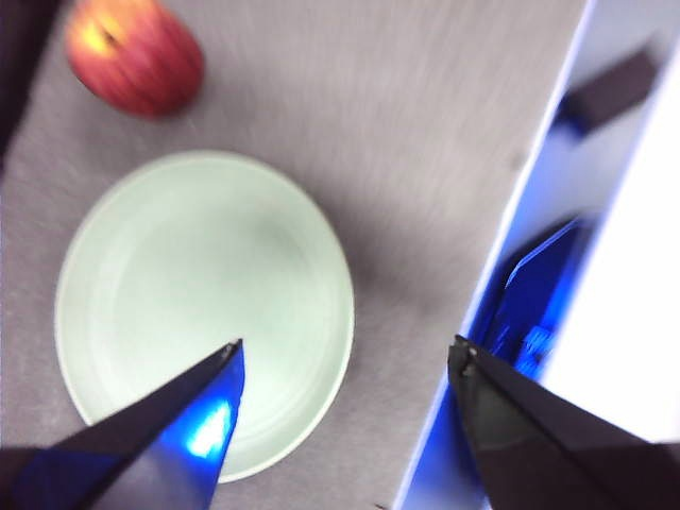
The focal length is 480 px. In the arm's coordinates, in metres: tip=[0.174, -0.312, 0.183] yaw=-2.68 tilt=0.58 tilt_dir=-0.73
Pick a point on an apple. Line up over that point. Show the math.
Apple: pixel (133, 53)
Spot straight below the gripper: (416, 345)
Gap right in the image ≈ -0.154 m
Gap up in the image ≈ 0.175 m
Image right, in the arm's axes = (cos(yaw), sin(yaw)) = (cos(-2.68), sin(-2.68)) = (-0.895, -0.445)
Image up, in the arm's axes = (-sin(yaw), cos(yaw)) = (0.445, -0.895)
Move = gap right × image right + gap up × image up = -0.154 × (-0.895, -0.445) + 0.175 × (0.445, -0.895) = (0.216, -0.088) m
New position = tip + move = (0.174, -0.312) + (0.216, -0.088) = (0.390, -0.400) m
Length of the move = √(0.216² + (-0.088)²) = 0.233 m
Lined up already (within 0.02 m)? 0.233 ≥ 0.02, so no
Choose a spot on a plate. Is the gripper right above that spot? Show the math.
Plate: pixel (206, 252)
Spot straight below the gripper: (416, 345)
Gap right in the image ≈ -0.138 m
Gap up in the image ≈ 0.064 m
Image right, in the arm's axes = (cos(yaw), sin(yaw)) = (cos(-2.68), sin(-2.68)) = (-0.895, -0.445)
Image up, in the arm's axes = (-sin(yaw), cos(yaw)) = (0.445, -0.895)
Move = gap right × image right + gap up × image up = -0.138 × (-0.895, -0.445) + 0.064 × (0.445, -0.895) = (0.152, 0.004) m
New position = tip + move = (0.174, -0.312) + (0.152, 0.004) = (0.326, -0.308) m
Length of the move = √(0.152² + 0.004²) = 0.152 m
Lined up (within 0.02 m)? 0.152 ≥ 0.02, so no
